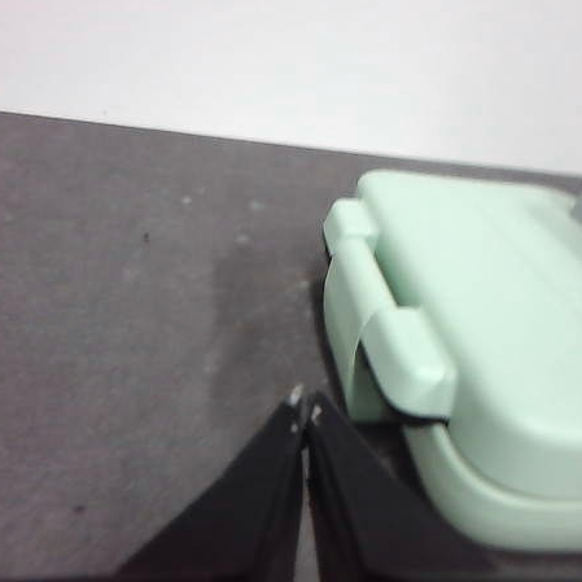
Q1. Can you tell me the distance from the gripper's fingers to the lid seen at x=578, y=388?
A1. 15.2 centimetres

